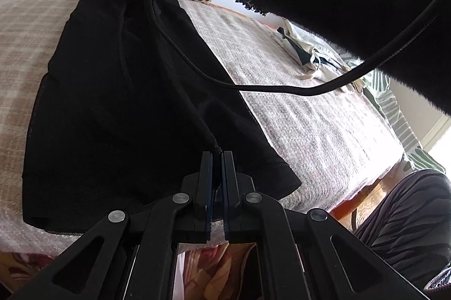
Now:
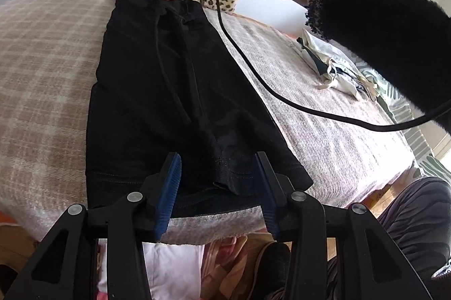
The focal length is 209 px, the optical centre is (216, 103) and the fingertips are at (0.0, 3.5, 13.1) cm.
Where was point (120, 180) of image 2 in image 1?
[60, 186]
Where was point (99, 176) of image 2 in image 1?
[38, 181]
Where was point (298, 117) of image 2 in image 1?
[279, 109]
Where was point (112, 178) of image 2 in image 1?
[51, 184]
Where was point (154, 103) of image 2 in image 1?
[108, 95]
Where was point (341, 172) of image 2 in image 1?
[329, 170]
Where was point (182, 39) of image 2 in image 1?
[148, 27]
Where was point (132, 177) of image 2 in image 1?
[74, 183]
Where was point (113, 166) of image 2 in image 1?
[53, 169]
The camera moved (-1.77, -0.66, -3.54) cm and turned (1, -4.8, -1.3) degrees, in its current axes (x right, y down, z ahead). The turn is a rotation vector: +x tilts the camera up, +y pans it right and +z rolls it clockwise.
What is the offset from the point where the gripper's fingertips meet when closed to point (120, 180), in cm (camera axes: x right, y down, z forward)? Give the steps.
Same point in image 1: (60, 186)
Lens distortion: too large to triangulate
Estimated depth ≈ 13.6 cm
Right of the camera ≈ -7.1 cm
Down from the camera ≈ 5.8 cm
From the fingertips = (right, down, depth) - fingertips = (-7.1, 5.8, 13.6) - (0.0, 3.5, 13.1) = (-7.1, 2.3, 0.5) cm
Would the fingertips close on that exact spot? no
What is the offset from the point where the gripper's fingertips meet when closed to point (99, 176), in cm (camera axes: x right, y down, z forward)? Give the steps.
Same point in image 1: (38, 181)
Lens distortion: too large to triangulate
Estimated depth ≈ 13.0 cm
Right of the camera ≈ -8.7 cm
Down from the camera ≈ 5.4 cm
From the fingertips = (right, down, depth) - fingertips = (-8.7, 5.4, 13.0) - (0.0, 3.5, 13.1) = (-8.7, 1.9, -0.1) cm
Would the fingertips close on that exact spot? no
